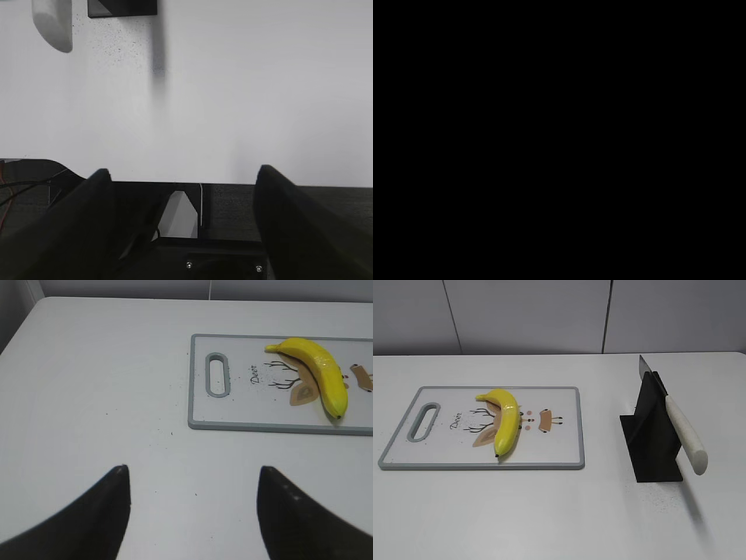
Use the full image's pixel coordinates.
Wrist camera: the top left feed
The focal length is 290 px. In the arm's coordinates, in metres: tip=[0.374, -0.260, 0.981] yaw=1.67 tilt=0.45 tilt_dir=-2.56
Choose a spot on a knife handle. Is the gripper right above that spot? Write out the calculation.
Knife handle: pixel (52, 23)
Spot straight below the gripper: (220, 147)
Gap right in the image ≈ -0.088 m
Gap up in the image ≈ 0.086 m
Image right, in the arm's axes = (cos(yaw), sin(yaw)) = (cos(1.67), sin(1.67)) = (-0.099, 0.995)
Image up, in the arm's axes = (-sin(yaw), cos(yaw)) = (-0.995, -0.099)
Move = gap right × image right + gap up × image up = -0.088 × (-0.099, 0.995) + 0.086 × (-0.995, -0.099) = (-0.077, -0.096) m
Target = tip + move = (0.374, -0.260) + (-0.077, -0.096) = (0.297, -0.356) m
Distance to move = √((-0.077)² + (-0.096)²) = 0.123 m
Lined up (within 0.02 m)? 0.123 ≥ 0.02, so no
